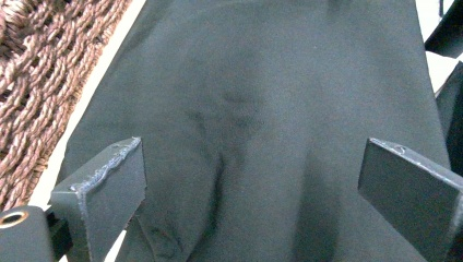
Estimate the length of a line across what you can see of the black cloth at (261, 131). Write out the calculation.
True span ≈ 21.9 cm
Opposite edges: (74, 131), (440, 131)
Span in the image = 440 - 74 = 366 px
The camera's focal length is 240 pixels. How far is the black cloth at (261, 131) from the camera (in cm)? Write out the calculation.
Distance from the camera = focal length · true span / span in the image = 240 · 21.9 / 366 = 14.4 cm
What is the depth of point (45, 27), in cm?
13.5
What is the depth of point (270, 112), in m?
0.14
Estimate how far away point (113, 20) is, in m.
0.19
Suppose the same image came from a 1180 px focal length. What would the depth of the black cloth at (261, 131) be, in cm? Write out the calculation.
Distance from the camera = focal length · true span / span in the image = 1180 · 21.9 / 366 = 70.6 cm
